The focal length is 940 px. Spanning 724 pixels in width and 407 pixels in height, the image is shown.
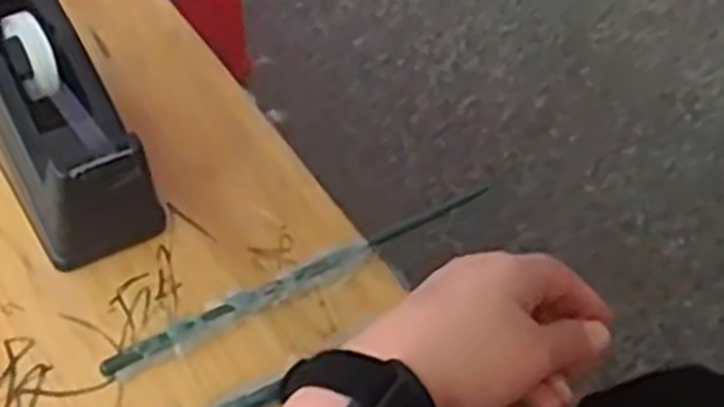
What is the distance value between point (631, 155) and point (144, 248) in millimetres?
1275

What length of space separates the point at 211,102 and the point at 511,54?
121.8 cm

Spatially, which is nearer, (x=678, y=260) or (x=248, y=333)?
(x=248, y=333)

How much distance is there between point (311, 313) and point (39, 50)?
0.189 meters

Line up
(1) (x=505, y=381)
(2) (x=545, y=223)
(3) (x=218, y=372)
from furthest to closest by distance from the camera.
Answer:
(2) (x=545, y=223) > (3) (x=218, y=372) > (1) (x=505, y=381)

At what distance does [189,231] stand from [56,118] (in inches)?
3.57

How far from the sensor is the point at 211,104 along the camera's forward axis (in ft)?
1.819

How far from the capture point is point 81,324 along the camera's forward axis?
1.479 ft

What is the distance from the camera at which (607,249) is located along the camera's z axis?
1.505 meters

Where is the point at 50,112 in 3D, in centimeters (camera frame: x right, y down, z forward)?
(-15.2, -4.5, 45.4)

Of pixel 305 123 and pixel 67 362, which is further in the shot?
pixel 305 123

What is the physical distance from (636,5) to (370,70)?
622 millimetres

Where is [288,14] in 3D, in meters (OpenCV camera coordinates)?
(-0.139, -0.356, 1.757)

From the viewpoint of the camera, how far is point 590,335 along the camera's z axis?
0.448 meters

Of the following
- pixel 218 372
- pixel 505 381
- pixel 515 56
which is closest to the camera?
pixel 505 381

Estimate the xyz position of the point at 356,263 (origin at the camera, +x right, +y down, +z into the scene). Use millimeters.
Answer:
(-3, 32, 494)

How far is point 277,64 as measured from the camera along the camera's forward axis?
1.704 m

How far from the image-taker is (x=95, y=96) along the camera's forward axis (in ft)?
1.546

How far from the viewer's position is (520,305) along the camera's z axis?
418 millimetres

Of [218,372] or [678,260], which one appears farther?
[678,260]

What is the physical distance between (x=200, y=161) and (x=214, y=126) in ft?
0.094

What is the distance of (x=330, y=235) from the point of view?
1.650 feet

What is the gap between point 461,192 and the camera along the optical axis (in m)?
1.559
